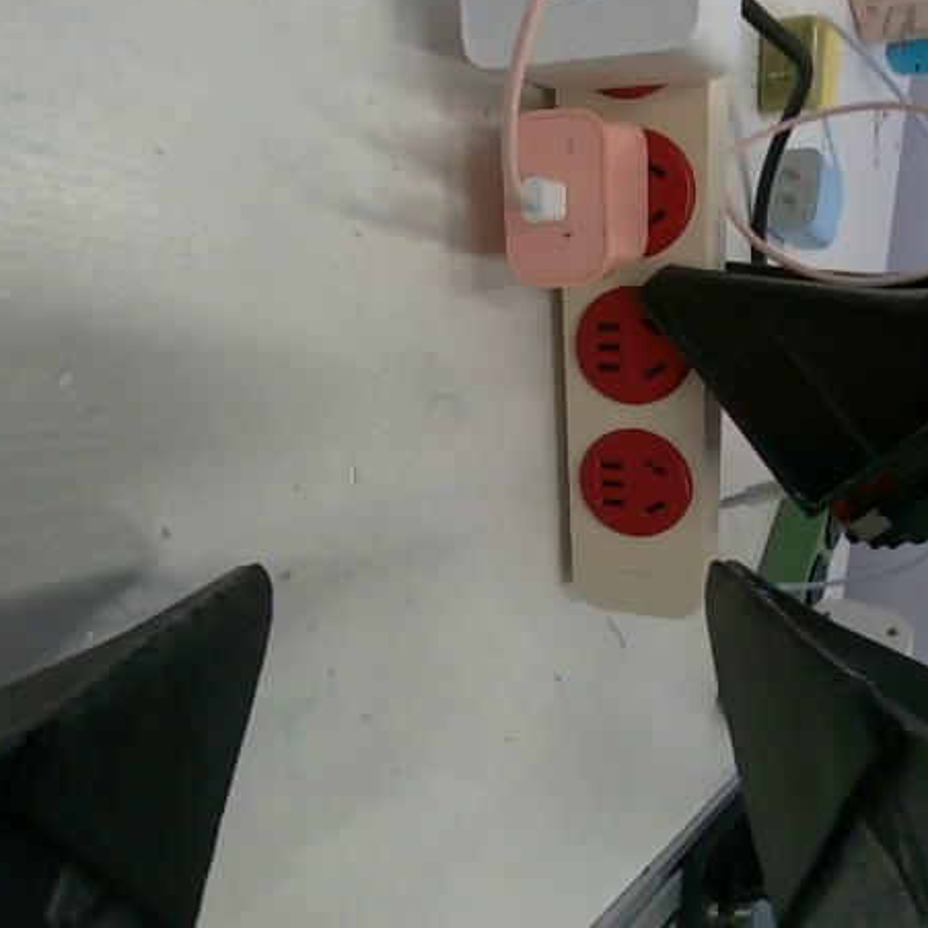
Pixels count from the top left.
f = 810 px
<question>In a depth map from this camera where larger values mean farther, would the socket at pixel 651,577 have a larger value than the white boxy plastic charger block at pixel 640,11?
A: yes
B: no</question>
<answer>A</answer>
<question>Sorting objects by depth in ascending order, with depth measured from the camera, which comes last, the white boxy plastic charger block at pixel 640,11 or the socket?
A: the white boxy plastic charger block
B: the socket</question>
<answer>B</answer>
<question>If the photo were flipped vertically, which side would the socket be on, right or left?
A: left
B: right</question>
<answer>B</answer>
